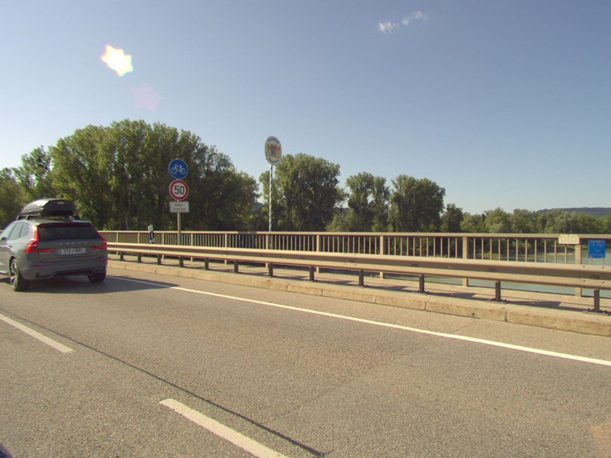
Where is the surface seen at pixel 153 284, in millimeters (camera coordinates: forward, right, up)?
(10563, -3641, -1281)

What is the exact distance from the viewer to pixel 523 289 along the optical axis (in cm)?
739

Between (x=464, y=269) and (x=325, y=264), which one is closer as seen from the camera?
(x=464, y=269)

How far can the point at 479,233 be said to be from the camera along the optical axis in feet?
26.0

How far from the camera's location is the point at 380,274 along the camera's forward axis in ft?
30.9

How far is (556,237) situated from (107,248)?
31.2 feet

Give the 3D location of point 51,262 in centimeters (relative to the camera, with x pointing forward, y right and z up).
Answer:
(958, -546, -71)

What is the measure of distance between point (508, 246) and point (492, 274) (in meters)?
1.49

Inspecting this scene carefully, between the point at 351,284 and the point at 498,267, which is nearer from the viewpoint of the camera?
the point at 498,267

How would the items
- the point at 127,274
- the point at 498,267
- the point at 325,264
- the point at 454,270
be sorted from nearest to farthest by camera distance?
1. the point at 498,267
2. the point at 454,270
3. the point at 325,264
4. the point at 127,274

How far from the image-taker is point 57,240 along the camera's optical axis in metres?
9.64

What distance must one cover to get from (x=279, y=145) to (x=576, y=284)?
8476 mm

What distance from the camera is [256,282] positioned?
9.67 meters

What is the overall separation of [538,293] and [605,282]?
5.60ft

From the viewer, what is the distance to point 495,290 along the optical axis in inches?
299

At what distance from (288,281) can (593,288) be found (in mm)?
5630

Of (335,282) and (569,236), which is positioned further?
(335,282)

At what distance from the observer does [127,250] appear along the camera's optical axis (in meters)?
14.6

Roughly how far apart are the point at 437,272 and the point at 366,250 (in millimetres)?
2914

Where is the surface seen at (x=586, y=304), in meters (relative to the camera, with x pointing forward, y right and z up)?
(6.22, 4.13, -1.08)

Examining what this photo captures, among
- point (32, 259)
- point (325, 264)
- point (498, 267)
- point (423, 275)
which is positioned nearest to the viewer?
point (498, 267)

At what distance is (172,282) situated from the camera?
35.2 feet

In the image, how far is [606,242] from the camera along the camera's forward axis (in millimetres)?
6665
